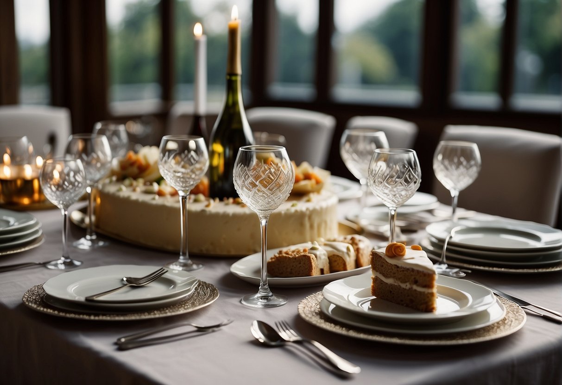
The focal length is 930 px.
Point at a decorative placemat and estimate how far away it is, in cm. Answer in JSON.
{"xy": [381, 337], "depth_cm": 114.7}
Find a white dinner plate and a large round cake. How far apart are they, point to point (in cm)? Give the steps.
White dinner plate: at (412, 327), depth: about 117.9 cm
Large round cake: at (208, 219), depth: about 154.0 cm
Offset in the image plane: about 31.3 cm
Depth offset = 154.0 - 117.9 = 36.1 cm
Total distance = sqrt(offset in the image plane^2 + depth offset^2) = sqrt(31.3^2 + 36.1^2) = 47.8 cm
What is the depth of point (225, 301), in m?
1.30
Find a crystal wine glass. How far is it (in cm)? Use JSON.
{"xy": [263, 198], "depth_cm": 128.8}
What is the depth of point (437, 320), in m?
1.17
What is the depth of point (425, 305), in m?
1.21
